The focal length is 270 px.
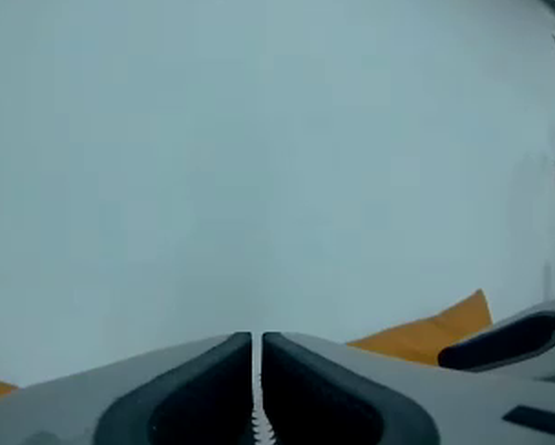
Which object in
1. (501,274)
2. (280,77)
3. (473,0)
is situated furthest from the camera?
(473,0)

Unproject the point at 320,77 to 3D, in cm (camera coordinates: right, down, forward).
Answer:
(12.9, -41.4, 72.8)

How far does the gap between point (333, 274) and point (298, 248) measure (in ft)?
0.38

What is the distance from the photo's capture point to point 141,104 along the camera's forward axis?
0.57 metres

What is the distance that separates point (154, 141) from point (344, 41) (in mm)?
661

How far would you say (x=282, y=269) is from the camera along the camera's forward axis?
661mm

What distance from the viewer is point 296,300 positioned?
26.27 inches

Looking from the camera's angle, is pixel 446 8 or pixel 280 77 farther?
pixel 446 8

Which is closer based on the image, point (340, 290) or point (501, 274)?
point (340, 290)

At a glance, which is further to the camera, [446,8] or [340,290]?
[446,8]

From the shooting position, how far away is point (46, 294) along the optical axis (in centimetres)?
49.0

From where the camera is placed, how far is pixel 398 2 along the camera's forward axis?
0.86 metres

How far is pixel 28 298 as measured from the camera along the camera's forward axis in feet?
1.56

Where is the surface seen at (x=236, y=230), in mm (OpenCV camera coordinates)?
(-94, 20, 631)

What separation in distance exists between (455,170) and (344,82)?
497 millimetres

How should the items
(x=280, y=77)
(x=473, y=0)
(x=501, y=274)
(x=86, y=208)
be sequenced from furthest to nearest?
1. (x=473, y=0)
2. (x=501, y=274)
3. (x=280, y=77)
4. (x=86, y=208)

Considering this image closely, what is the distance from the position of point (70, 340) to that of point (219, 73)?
29.15 inches

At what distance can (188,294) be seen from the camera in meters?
0.59

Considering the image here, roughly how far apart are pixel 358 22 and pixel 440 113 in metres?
0.43

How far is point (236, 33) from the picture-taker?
0.65 meters

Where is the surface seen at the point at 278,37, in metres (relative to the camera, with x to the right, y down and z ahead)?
(0.012, -0.530, 0.691)

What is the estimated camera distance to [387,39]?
0.82 meters

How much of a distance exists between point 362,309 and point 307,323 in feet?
0.53
